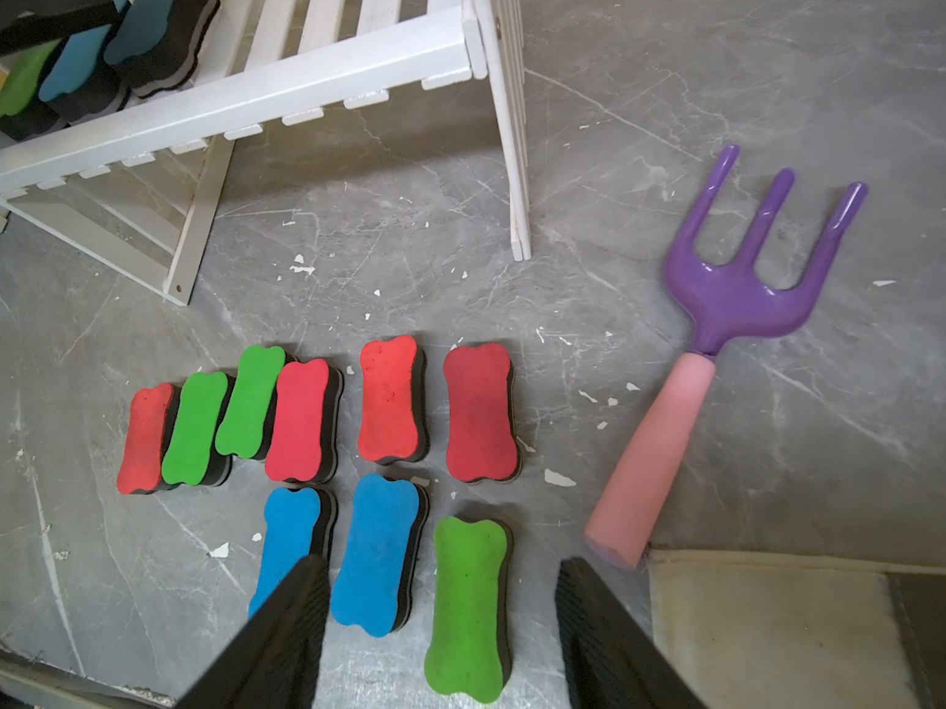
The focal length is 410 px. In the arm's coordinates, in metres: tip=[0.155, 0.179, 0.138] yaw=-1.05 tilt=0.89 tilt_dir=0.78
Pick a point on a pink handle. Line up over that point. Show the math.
Pink handle: at (624, 516)
Spot straight below the gripper: (509, 551)
Offset right in the image ~ 0.054 m
Offset up in the image ~ 0.015 m
Image right, in the arm's axes = (cos(yaw), sin(yaw)) = (cos(-1.05), sin(-1.05)) = (0.498, -0.867)
Image up, in the arm's axes = (-sin(yaw), cos(yaw)) = (0.867, 0.498)
Move = offset right * image right + offset up * image up = 0.054 * (0.498, -0.867) + 0.015 * (0.867, 0.498) = (0.040, -0.039) m
New position = tip + move = (0.155, 0.179) + (0.040, -0.039) = (0.195, 0.140) m
Length of the move = sqrt(0.040**2 + (-0.039)**2) = 0.056 m
Lined up to begin with (within 0.02 m)? 0.056 >= 0.02, so no
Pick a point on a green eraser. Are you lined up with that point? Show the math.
Green eraser: at (468, 659)
Spot straight below the gripper: (509, 551)
Offset right in the image ~ -0.020 m
Offset up in the image ~ -0.041 m
Image right, in the arm's axes = (cos(yaw), sin(yaw)) = (cos(-1.05), sin(-1.05)) = (0.498, -0.867)
Image up, in the arm's axes = (-sin(yaw), cos(yaw)) = (0.867, 0.498)
Move = offset right * image right + offset up * image up = -0.020 * (0.498, -0.867) + (-0.041) * (0.867, 0.498) = (-0.046, -0.003) m
New position = tip + move = (0.155, 0.179) + (-0.046, -0.003) = (0.109, 0.176) m
Length of the move = sqrt((-0.046)**2 + (-0.003)**2) = 0.046 m
Lined up (within 0.02 m)? 0.046 >= 0.02, so no
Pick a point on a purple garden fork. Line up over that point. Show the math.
Purple garden fork: at (734, 306)
Spot straight below the gripper: (509, 551)
Offset right in the image ~ 0.122 m
Offset up in the image ~ 0.111 m
Image right, in the arm's axes = (cos(yaw), sin(yaw)) = (cos(-1.05), sin(-1.05)) = (0.498, -0.867)
Image up, in the arm's axes = (-sin(yaw), cos(yaw)) = (0.867, 0.498)
Move = offset right * image right + offset up * image up = 0.122 * (0.498, -0.867) + 0.111 * (0.867, 0.498) = (0.157, -0.050) m
New position = tip + move = (0.155, 0.179) + (0.157, -0.050) = (0.312, 0.129) m
Length of the move = sqrt(0.157**2 + (-0.050)**2) = 0.165 m
Lined up to begin with (within 0.02 m)? 0.165 >= 0.02, so no
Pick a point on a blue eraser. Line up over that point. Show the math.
Blue eraser: at (370, 592)
Spot straight below the gripper: (509, 551)
Offset right in the image ~ -0.072 m
Offset up in the image ~ -0.020 m
Image right, in the arm's axes = (cos(yaw), sin(yaw)) = (cos(-1.05), sin(-1.05)) = (0.498, -0.867)
Image up, in the arm's axes = (-sin(yaw), cos(yaw)) = (0.867, 0.498)
Move = offset right * image right + offset up * image up = -0.072 * (0.498, -0.867) + (-0.020) * (0.867, 0.498) = (-0.053, 0.052) m
New position = tip + move = (0.155, 0.179) + (-0.053, 0.052) = (0.102, 0.231) m
Length of the move = sqrt((-0.053)**2 + 0.052**2) = 0.074 m
Lined up to begin with (within 0.02 m)? 0.074 >= 0.02, so no
